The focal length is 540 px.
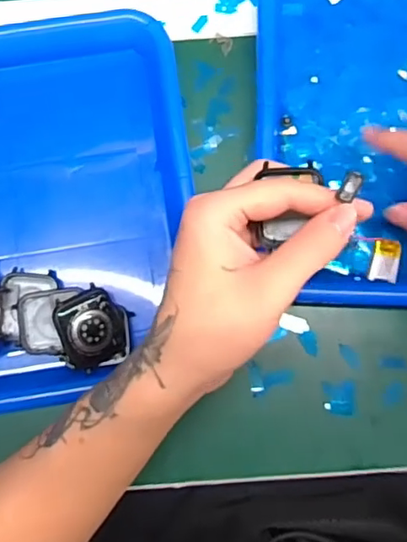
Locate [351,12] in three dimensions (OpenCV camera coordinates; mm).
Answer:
(107, -186, 378)

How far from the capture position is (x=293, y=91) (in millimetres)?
374

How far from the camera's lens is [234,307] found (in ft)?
0.826

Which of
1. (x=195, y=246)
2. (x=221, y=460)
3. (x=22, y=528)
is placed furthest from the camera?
(x=221, y=460)

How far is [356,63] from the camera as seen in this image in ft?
1.234

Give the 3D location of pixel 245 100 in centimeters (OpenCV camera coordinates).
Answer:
(3.0, -12.1, 37.6)

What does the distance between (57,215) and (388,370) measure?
241mm

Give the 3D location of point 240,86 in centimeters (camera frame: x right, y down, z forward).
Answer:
(2.7, -13.2, 37.6)

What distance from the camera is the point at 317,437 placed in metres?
0.366

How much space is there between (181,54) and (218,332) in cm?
22.3

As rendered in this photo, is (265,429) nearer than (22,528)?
No

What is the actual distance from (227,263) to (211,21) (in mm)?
218

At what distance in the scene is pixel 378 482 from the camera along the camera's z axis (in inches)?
19.67

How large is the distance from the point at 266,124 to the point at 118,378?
7.38 inches

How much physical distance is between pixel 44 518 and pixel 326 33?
35.4 cm

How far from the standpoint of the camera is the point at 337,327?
366mm

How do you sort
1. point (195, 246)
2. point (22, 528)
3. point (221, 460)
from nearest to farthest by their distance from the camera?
point (195, 246) → point (22, 528) → point (221, 460)

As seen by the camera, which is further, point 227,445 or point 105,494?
point 227,445

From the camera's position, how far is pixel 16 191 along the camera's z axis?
0.367 m

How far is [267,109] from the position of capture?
0.350m

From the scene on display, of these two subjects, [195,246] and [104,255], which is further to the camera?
[104,255]

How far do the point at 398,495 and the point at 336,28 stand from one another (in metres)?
0.388

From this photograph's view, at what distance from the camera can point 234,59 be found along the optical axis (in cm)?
37.8
